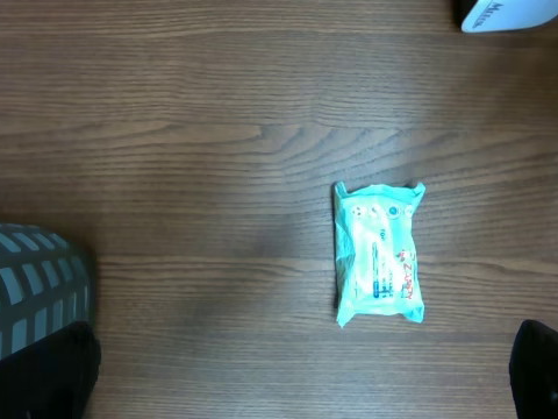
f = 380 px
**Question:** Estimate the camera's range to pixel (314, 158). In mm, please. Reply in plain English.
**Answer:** In this image, the depth of pixel (314, 158) is roughly 353mm.

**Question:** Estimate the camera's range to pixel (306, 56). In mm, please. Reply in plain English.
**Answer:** In this image, the depth of pixel (306, 56) is roughly 351mm.

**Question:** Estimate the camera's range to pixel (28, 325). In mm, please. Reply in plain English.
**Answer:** In this image, the depth of pixel (28, 325) is roughly 216mm.

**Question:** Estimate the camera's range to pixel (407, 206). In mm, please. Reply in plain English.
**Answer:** In this image, the depth of pixel (407, 206) is roughly 330mm.

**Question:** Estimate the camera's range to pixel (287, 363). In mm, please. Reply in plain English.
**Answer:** In this image, the depth of pixel (287, 363) is roughly 357mm.

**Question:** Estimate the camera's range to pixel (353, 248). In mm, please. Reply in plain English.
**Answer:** In this image, the depth of pixel (353, 248) is roughly 335mm.

